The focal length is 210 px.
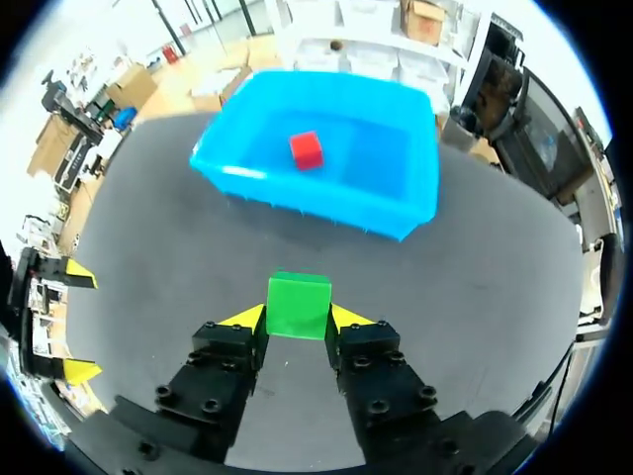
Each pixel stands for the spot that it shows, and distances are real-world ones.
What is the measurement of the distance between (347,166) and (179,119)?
0.35 meters

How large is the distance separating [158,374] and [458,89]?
165.9 cm

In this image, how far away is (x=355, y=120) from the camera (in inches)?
9.72

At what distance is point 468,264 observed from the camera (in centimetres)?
17.3

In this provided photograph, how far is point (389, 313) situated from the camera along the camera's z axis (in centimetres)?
17.4

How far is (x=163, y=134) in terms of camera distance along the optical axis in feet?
1.04

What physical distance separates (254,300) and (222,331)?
0.401 feet

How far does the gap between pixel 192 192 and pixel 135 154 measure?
24.3 cm

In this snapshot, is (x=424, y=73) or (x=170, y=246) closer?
(x=170, y=246)

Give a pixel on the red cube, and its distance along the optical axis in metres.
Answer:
(307, 150), 0.205 metres

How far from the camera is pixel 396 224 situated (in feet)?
0.54

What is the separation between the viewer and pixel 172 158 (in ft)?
0.94

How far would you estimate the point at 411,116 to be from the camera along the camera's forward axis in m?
0.21

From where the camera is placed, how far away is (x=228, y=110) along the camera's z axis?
0.20m

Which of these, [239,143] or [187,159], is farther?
[187,159]

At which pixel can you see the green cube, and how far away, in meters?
(298, 305), 0.100 meters

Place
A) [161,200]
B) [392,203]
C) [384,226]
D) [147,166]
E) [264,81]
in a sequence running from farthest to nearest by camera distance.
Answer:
[147,166] → [161,200] → [264,81] → [384,226] → [392,203]

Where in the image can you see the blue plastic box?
[402,203]

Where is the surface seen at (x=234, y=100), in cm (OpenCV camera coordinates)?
(-8.5, -15.8, 20.6)

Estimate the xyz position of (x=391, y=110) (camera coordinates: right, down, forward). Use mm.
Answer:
(107, -151, 213)
